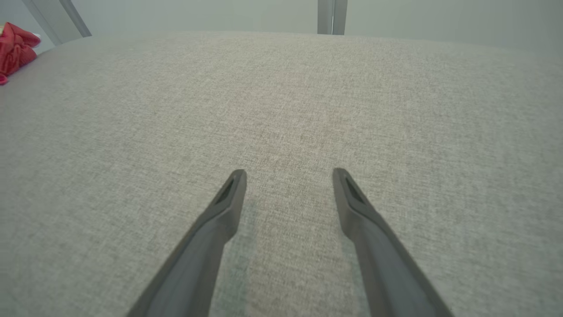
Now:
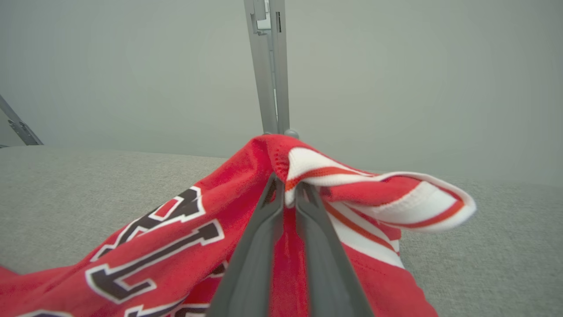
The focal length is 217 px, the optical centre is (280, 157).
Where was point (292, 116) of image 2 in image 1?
[355, 14]
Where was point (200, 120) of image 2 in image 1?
[260, 19]
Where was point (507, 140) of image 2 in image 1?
out of view
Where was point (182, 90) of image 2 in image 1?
out of view
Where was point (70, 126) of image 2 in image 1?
[136, 30]
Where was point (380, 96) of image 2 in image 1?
out of view
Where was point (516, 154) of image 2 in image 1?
out of view
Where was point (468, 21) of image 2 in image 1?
out of view
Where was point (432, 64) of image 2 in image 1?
out of view
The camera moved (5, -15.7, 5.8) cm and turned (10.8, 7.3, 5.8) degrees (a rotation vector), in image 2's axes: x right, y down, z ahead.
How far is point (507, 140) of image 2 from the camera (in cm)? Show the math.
Same point in image 1: out of view, so can't triangulate
Depth by eye ≈ 45.3 cm
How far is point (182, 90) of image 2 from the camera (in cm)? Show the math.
Same point in image 1: out of view, so can't triangulate
Depth by eye ≈ 54.4 cm
